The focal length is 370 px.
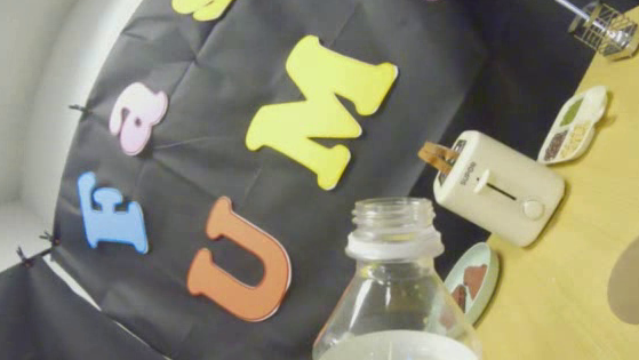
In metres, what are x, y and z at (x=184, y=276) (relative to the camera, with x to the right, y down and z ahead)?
(-0.389, 0.286, 0.950)

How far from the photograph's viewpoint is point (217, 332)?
2.990 ft

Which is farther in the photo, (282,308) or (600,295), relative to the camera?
(282,308)

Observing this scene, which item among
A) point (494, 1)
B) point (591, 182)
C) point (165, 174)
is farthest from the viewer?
point (165, 174)

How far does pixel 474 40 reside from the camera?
71.8cm

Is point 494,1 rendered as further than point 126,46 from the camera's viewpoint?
No

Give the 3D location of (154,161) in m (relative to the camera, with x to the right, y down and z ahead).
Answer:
(-0.462, -0.073, 0.953)

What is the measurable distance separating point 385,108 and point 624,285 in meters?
0.65

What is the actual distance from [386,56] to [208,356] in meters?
0.99

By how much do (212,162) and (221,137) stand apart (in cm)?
7.5

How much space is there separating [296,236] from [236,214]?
0.17 m

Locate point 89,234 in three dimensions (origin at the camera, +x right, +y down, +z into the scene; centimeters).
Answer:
(-80.0, 16.8, 105.9)

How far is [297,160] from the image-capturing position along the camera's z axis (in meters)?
0.86

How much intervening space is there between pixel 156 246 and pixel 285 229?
422 millimetres

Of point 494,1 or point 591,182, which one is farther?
point 494,1

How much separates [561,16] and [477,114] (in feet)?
1.22

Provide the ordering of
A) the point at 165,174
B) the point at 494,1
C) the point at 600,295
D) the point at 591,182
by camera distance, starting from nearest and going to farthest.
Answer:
the point at 600,295 → the point at 591,182 → the point at 494,1 → the point at 165,174

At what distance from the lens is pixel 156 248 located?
973 mm

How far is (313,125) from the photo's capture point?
2.780 feet

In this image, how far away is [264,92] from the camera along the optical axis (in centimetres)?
86.4

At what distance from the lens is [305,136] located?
85.1cm

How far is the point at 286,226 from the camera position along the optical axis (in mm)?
852

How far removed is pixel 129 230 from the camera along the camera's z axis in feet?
3.24
